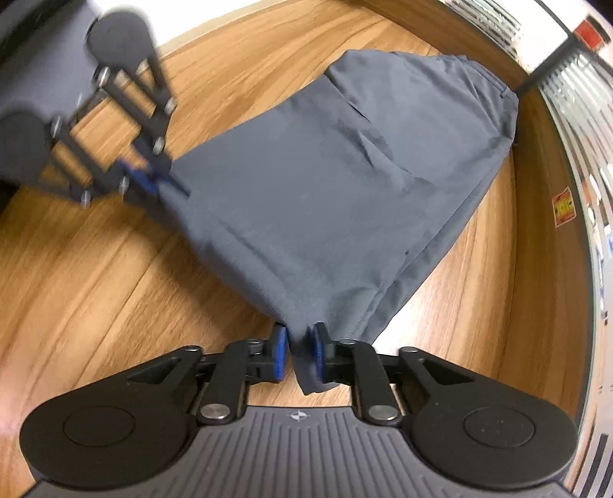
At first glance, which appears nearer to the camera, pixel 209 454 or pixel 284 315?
pixel 209 454

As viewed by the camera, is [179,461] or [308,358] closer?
[179,461]

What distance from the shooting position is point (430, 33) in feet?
1.551

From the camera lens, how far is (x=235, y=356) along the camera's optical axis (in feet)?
0.272

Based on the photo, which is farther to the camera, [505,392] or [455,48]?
[455,48]

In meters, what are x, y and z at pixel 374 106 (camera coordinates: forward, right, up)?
(0.266, 0.080, 0.165)

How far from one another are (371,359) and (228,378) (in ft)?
0.143

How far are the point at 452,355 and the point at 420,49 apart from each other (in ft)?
1.900

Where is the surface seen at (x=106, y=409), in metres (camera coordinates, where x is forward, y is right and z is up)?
(0.047, -0.045, -0.035)

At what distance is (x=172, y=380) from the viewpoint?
2.53 inches

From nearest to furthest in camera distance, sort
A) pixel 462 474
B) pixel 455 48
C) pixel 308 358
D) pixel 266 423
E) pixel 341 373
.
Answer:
pixel 462 474 < pixel 266 423 < pixel 341 373 < pixel 308 358 < pixel 455 48

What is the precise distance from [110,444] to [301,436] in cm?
3.9

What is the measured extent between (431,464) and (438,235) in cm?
22.4

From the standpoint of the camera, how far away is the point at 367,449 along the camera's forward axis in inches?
1.73

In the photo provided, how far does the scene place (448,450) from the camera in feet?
0.130

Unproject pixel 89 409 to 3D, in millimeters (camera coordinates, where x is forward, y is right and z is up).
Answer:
(45, -49, -35)

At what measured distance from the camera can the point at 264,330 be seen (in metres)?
0.193

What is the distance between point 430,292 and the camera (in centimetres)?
22.0

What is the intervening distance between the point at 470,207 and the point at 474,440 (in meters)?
0.268

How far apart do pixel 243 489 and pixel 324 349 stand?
0.228 feet

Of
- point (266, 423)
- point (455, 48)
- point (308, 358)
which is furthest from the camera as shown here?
point (455, 48)

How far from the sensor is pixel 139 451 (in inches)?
1.50

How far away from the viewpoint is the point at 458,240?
0.243 meters
